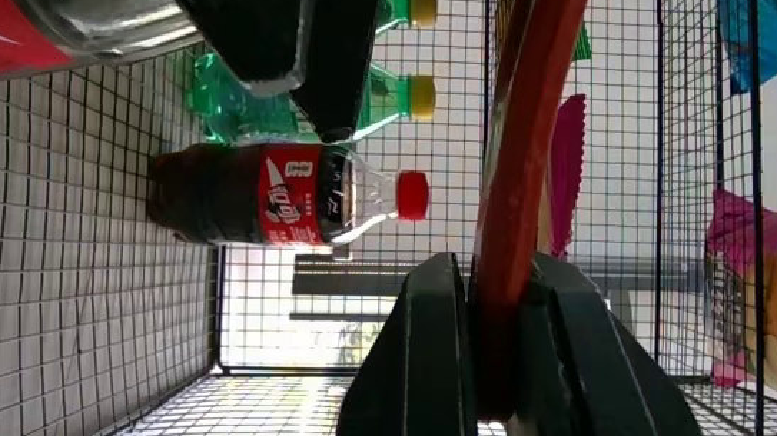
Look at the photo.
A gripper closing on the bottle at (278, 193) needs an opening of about two inches.
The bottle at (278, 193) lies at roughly twelve inches from the camera.
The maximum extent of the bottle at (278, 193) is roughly six inches.
